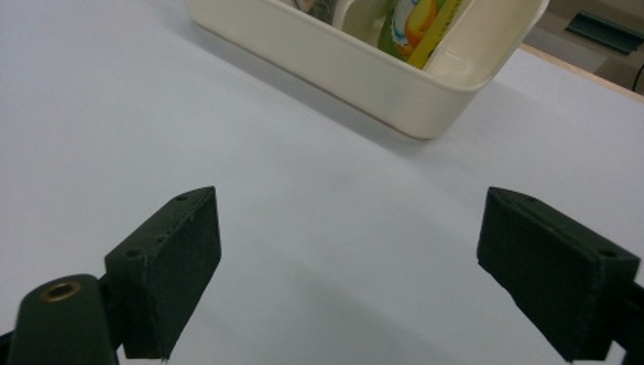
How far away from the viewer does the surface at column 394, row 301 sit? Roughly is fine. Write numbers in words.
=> One hundred fifty millimetres
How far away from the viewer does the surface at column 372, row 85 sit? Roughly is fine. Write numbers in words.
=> One hundred ninety-five millimetres
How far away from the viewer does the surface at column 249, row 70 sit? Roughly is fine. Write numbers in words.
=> Two hundred twenty-nine millimetres
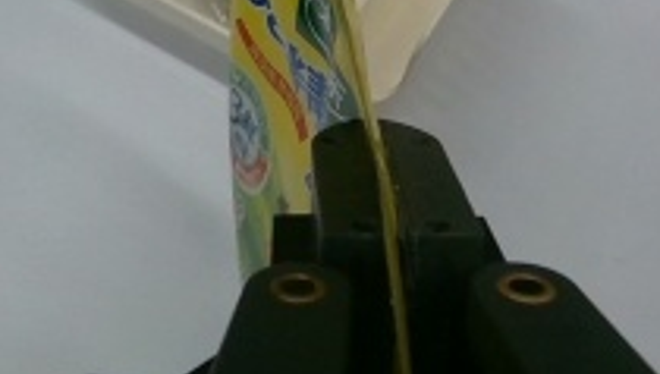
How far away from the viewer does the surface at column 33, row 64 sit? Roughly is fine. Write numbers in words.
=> Three hundred eighty-two millimetres
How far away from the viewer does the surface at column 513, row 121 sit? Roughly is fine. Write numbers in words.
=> Three hundred seventy-two millimetres
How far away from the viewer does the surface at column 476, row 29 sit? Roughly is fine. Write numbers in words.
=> Three hundred eighty-seven millimetres
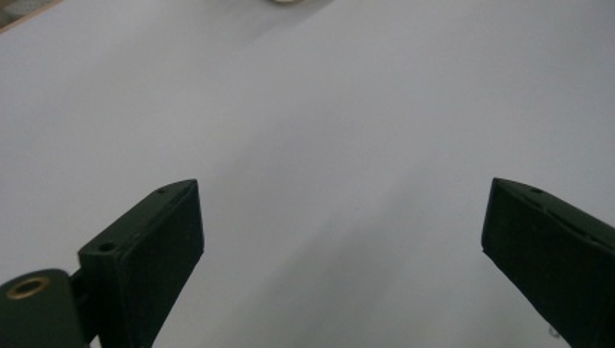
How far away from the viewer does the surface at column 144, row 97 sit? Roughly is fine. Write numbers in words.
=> Two hundred sixteen millimetres
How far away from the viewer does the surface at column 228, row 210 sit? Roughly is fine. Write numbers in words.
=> One hundred sixty-two millimetres
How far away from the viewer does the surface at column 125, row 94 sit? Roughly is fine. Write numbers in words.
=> Two hundred twenty-one millimetres
